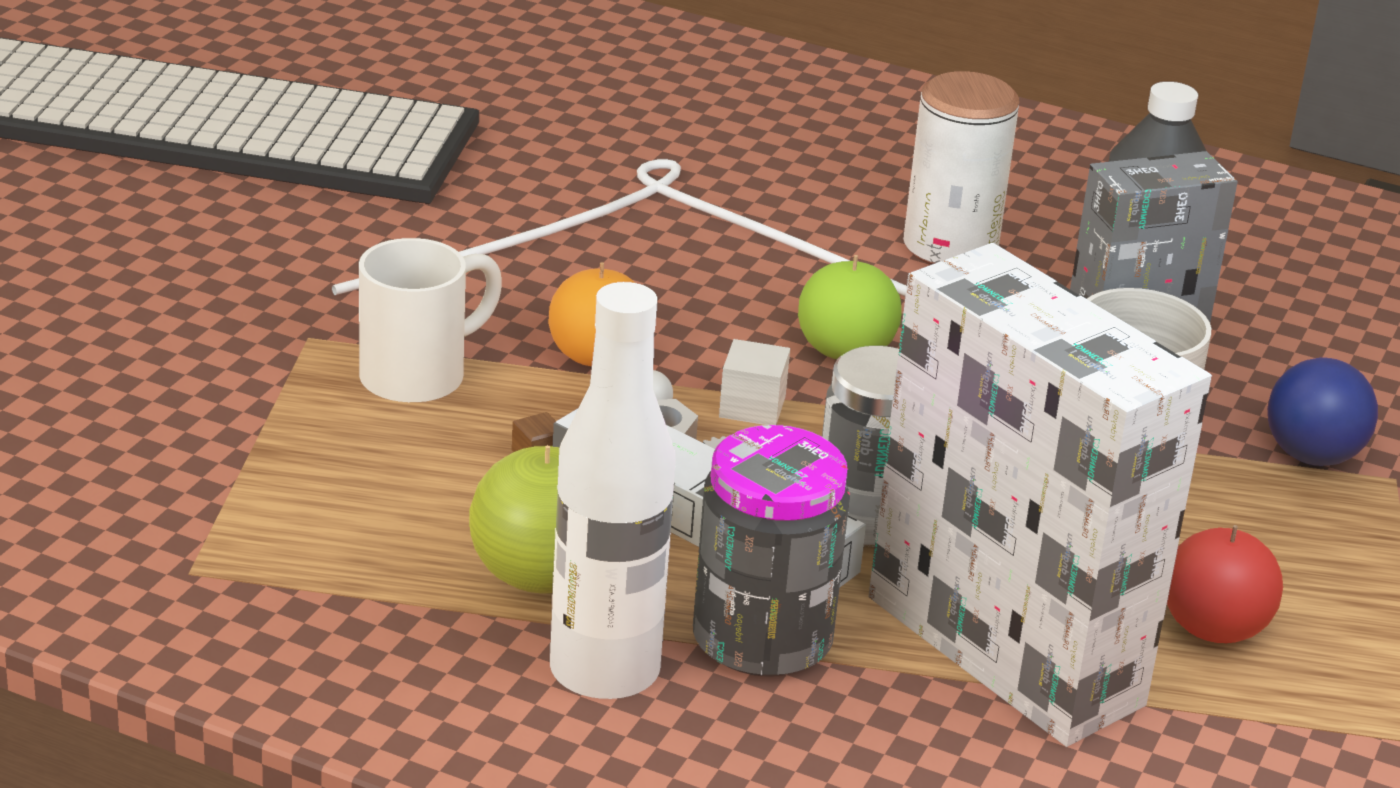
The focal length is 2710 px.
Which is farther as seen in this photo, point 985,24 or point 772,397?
point 985,24

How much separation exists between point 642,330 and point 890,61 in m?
3.059

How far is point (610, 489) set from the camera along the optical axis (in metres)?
1.373

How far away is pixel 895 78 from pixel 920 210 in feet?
0.944

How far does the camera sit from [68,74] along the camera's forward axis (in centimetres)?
198.5

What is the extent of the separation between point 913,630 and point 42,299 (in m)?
0.625

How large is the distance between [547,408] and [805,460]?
288 mm

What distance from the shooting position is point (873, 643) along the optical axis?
150.2 centimetres

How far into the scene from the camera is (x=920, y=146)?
1.831 meters

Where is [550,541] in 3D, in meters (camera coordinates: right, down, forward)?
(-0.081, 0.080, 1.474)

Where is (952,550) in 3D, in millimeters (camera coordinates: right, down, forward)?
(136, 84, 1463)

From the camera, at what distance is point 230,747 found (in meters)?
1.408

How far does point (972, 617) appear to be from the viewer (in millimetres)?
1467

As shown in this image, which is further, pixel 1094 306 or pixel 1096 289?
pixel 1096 289

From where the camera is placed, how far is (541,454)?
150.1 cm

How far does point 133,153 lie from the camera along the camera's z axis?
6.281 feet

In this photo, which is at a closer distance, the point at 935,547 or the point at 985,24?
the point at 935,547
